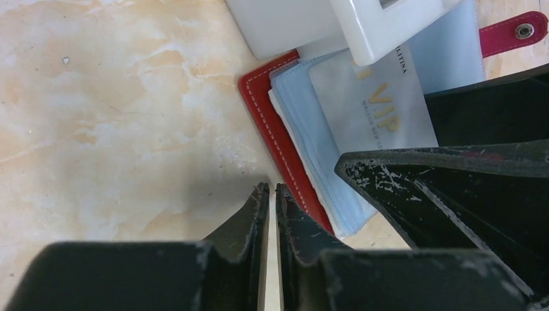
Operator: From this vantage point, how far off is the surface at x=469, y=160? Answer in centimeters.
Robot: 9.7
Operator: From this vantage point, how far off is the surface at x=83, y=201? Answer in centimeters.
Robot: 11.8
Operator: From this vantage point, how far off is the surface at x=331, y=221? Answer in centimeters.
Robot: 16.8
Operator: From this vantage point, how far off is the surface at x=228, y=144? Answer in centimeters.
Robot: 14.3
Operator: From this vantage point, how far off is the surface at x=56, y=161? Answer in centimeters.
Robot: 11.3
Operator: From this vantage point, how far off is the surface at x=422, y=70? Answer in centimeters.
Robot: 17.1
